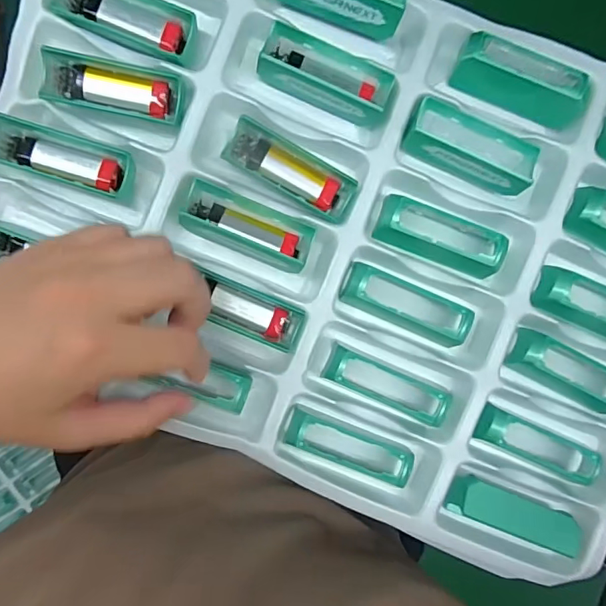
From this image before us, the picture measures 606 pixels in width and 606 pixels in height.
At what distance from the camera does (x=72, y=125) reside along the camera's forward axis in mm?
291

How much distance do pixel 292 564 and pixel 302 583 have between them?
16mm

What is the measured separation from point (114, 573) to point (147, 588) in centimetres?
1.8

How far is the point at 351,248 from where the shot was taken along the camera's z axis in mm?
302

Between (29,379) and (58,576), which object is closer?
(29,379)

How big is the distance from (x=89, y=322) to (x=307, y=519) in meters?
0.229

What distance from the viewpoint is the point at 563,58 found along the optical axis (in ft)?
1.041

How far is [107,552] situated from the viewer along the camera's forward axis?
0.237 m

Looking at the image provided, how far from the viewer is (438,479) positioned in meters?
0.304

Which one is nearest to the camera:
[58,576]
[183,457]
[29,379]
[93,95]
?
[29,379]

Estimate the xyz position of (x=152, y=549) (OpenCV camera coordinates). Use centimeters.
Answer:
(-8.2, 13.4, 25.1)

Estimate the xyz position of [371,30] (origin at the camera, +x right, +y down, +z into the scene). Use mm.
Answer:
(39, -160, 304)

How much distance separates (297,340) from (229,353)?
0.042 metres

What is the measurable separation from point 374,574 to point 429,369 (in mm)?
134

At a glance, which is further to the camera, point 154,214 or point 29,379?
point 154,214

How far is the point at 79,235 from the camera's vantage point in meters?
0.230

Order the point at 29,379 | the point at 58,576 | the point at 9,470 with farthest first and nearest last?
the point at 9,470, the point at 58,576, the point at 29,379

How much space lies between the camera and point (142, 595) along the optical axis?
0.218m

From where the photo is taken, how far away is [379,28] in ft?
0.993

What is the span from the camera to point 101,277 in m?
0.198

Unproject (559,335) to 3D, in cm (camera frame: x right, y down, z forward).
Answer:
(16.0, 2.3, 31.8)

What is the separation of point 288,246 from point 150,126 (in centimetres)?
10.9
